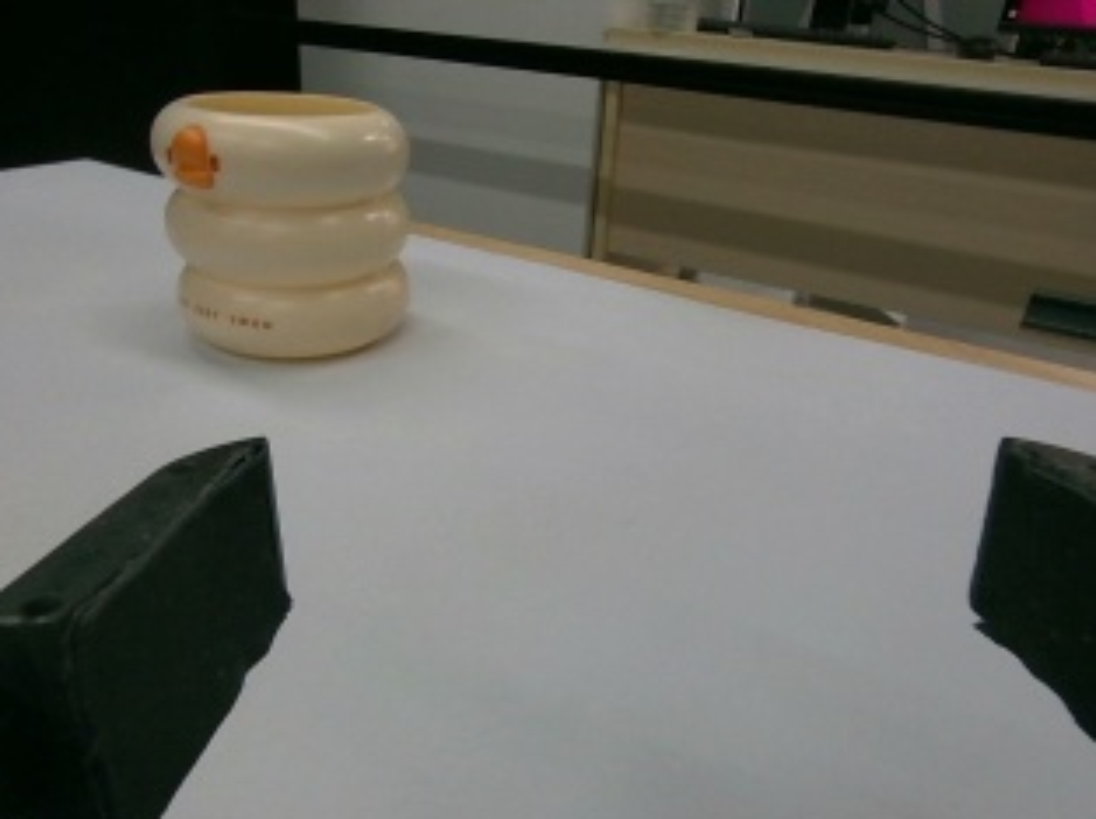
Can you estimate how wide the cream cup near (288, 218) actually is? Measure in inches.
About 3.9 inches
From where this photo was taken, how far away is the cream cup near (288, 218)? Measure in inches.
About 11.9 inches
